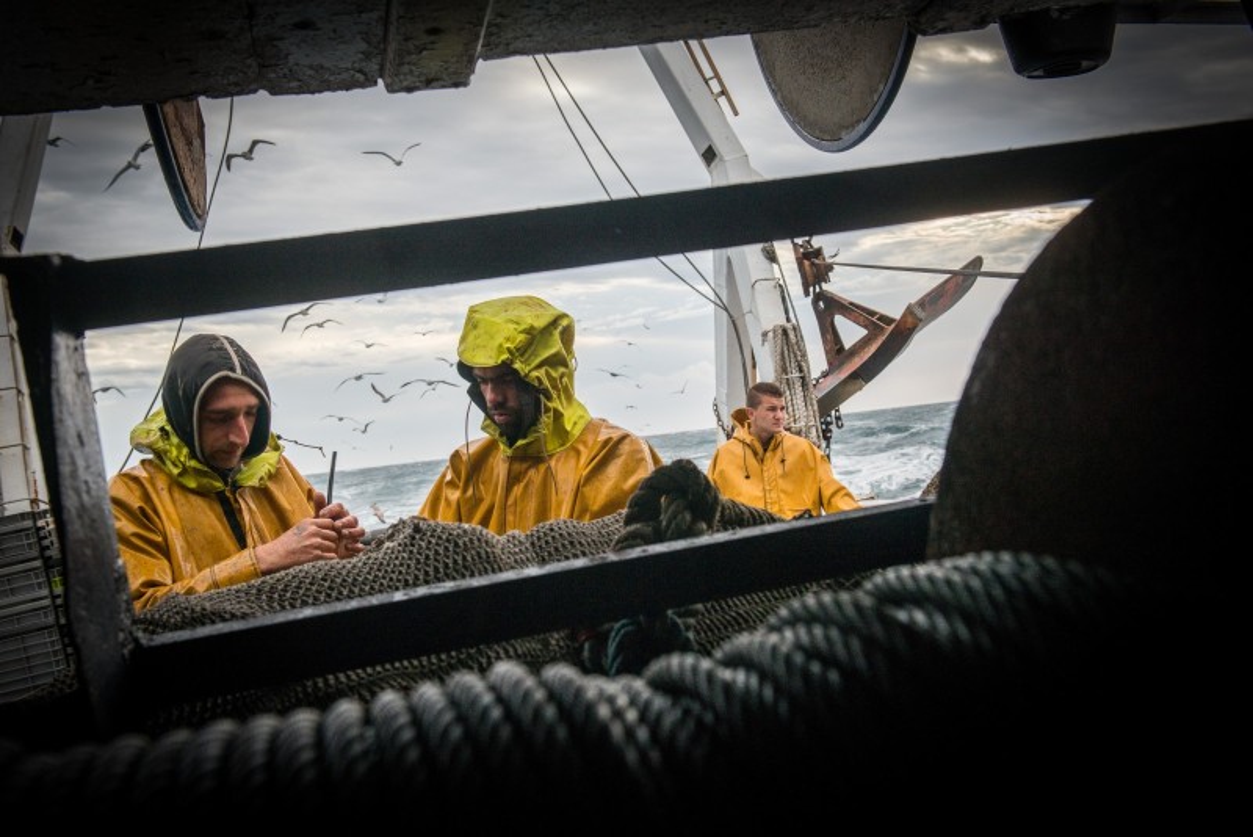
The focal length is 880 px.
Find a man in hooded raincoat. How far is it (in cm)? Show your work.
Pixel: (218, 485)
Edges: (193, 337), (234, 582)
Apparent size = √((234 − 193)² + (582 − 337)²) = 248 px
True size ≈ 60.0 cm
Distance = focal length × true size / apparent size = 880 × 60.0 / 248 = 212.9 cm
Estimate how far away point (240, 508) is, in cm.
219.6
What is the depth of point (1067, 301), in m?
0.970
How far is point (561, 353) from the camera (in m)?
2.456
